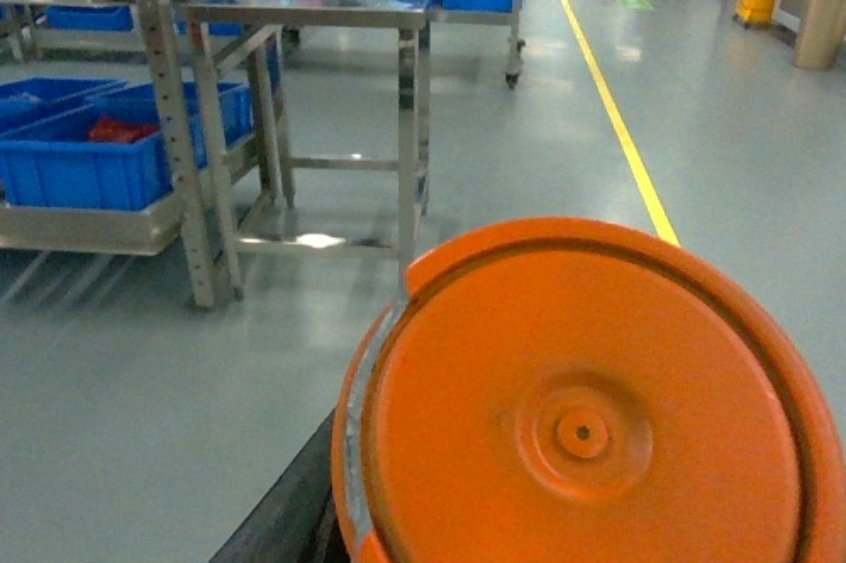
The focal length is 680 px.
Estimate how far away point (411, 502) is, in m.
0.066
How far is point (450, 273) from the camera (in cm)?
7.0
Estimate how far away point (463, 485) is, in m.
0.067
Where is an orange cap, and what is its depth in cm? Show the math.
Position in the image: (589, 457)
Opposite edges: (336, 434), (834, 434)
Size in the image = 834 − 336 = 498 px
Actual size ≈ 4.8 cm
Depth = focal length × actual size ÷ size in the image = 680 × 4.8 ÷ 498 = 6.6 cm
